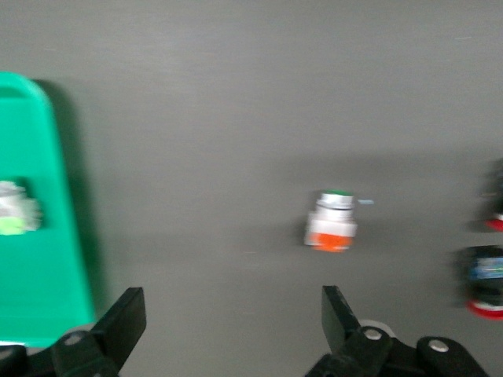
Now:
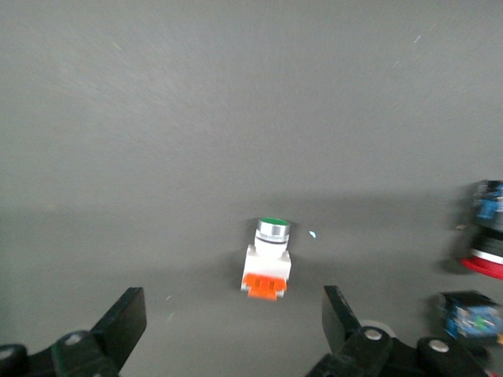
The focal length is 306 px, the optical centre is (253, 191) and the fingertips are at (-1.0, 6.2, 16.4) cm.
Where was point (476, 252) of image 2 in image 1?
[500, 215]
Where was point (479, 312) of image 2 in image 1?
[496, 261]
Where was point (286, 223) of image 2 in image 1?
[352, 193]
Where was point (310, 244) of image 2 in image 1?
[368, 209]
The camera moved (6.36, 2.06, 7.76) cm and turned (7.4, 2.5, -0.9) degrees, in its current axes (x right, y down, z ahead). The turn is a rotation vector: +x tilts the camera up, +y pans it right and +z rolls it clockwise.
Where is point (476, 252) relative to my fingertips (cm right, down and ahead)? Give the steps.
In image 1: (500, 215)
Lens distortion: small
With the camera's turn undone = (500, 215) rotated by (-7.4, -2.5, 0.9) degrees = (482, 258)
Parallax in x = 482 − 476 = 6 px, too small to triangulate
Depth by eye ≈ 25.0 cm
Right of the camera ≈ 18.5 cm
Down from the camera ≈ 5.0 cm
From the fingertips = (right, down, depth) − fingertips = (18.5, 5.0, 25.0) − (-1.0, 6.2, 16.4) = (19.5, -1.2, 8.6) cm
Would closing now pinch that exact spot? no
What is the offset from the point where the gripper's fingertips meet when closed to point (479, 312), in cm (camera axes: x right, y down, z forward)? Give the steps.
In image 1: (496, 261)
Lens distortion: small
With the camera's turn undone = (496, 261) rotated by (-7.4, -2.5, 0.9) degrees = (482, 305)
Parallax in y = 305 − 312 = -7 px, too small to triangulate
Depth by eye ≈ 24.9 cm
Right of the camera ≈ 18.6 cm
Down from the camera ≈ 9.9 cm
From the fingertips = (right, down, depth) − fingertips = (18.6, 9.9, 24.9) − (-1.0, 6.2, 16.4) = (19.6, 3.7, 8.5) cm
Would closing now pinch that exact spot? no
